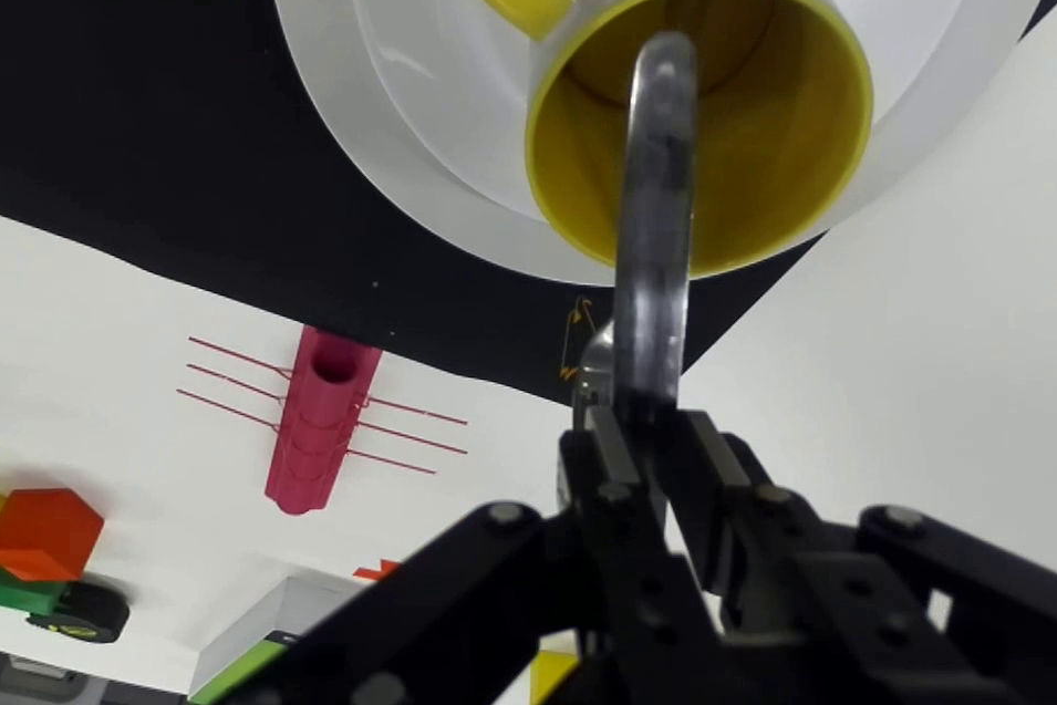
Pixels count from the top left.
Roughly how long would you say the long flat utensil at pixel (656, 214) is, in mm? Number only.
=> 76
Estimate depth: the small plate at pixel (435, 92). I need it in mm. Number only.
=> 272
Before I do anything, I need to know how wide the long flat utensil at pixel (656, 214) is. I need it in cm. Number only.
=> 1.5
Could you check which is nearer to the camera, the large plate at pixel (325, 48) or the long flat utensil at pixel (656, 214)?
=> long flat utensil
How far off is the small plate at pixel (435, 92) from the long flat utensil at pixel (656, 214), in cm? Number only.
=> 14.4
